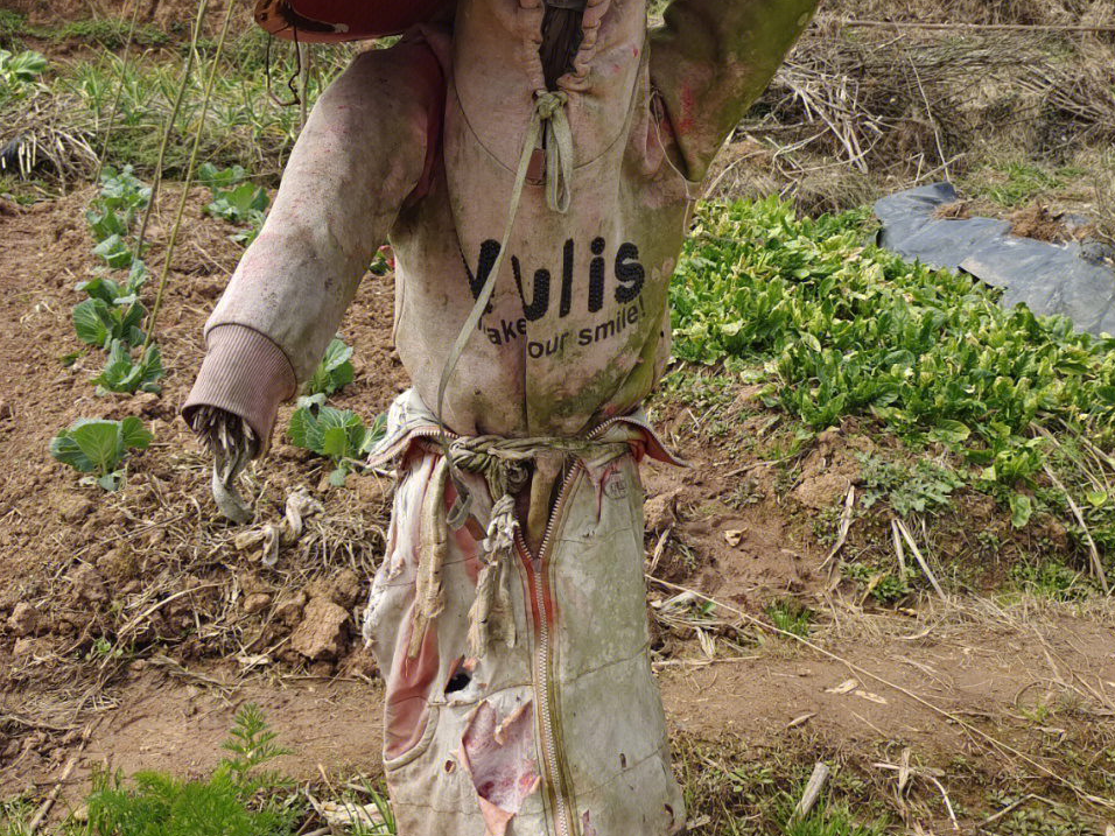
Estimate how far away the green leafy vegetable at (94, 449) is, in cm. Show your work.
Opposite edges: (133, 416), (87, 477)
True size ≈ 24.8 cm
Size in the image = √((133 - 87)² + (477 - 416)²) = 76 px
Focal length ≈ 1240 px
Distance = focal length · true size / size in the image = 1240 · 24.8 / 76 = 404.6 cm
